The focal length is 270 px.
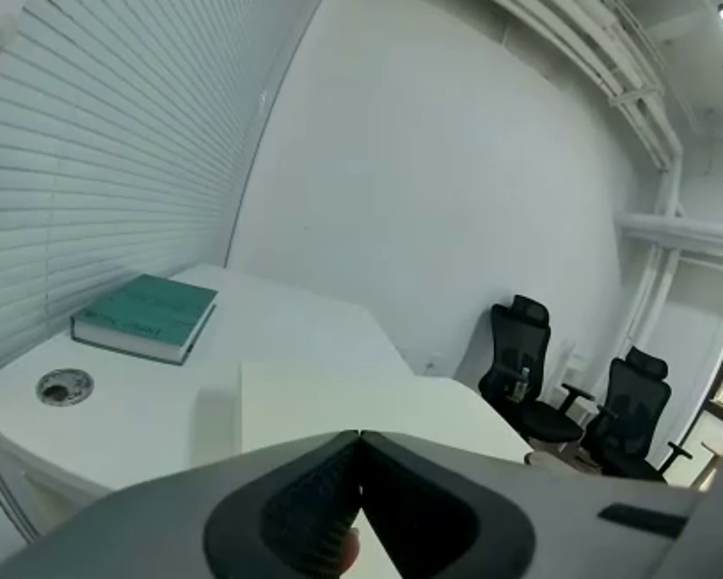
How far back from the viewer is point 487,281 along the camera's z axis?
1.64 metres

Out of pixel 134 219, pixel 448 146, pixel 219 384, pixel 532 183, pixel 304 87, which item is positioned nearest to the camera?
pixel 219 384

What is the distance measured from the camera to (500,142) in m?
1.45

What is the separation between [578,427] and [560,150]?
1.84 meters

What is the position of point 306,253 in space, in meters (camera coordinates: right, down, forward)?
(-0.276, -0.184, 1.323)

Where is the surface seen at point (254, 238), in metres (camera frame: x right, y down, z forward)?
(-0.505, -0.243, 1.214)

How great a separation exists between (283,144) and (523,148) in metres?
1.47

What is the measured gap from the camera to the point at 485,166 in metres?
1.46

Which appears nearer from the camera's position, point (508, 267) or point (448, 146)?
point (448, 146)

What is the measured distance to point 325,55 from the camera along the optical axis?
1.09 meters

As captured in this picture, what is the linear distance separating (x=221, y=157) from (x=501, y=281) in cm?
169.1

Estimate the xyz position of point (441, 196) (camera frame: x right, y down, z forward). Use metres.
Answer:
(0.449, -0.528, 1.440)

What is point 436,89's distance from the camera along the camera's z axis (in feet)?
4.23

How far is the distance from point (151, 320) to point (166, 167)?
0.36 m

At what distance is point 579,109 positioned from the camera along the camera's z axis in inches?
60.59

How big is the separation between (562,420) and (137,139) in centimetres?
207.9

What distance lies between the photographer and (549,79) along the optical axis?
4.726 ft

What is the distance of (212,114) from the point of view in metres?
0.59

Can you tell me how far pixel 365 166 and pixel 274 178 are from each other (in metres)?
0.45

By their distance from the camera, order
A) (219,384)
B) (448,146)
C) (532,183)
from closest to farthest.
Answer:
(219,384) → (448,146) → (532,183)

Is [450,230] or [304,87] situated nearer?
[304,87]

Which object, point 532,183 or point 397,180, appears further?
point 532,183

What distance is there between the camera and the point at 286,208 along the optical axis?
1.23 meters
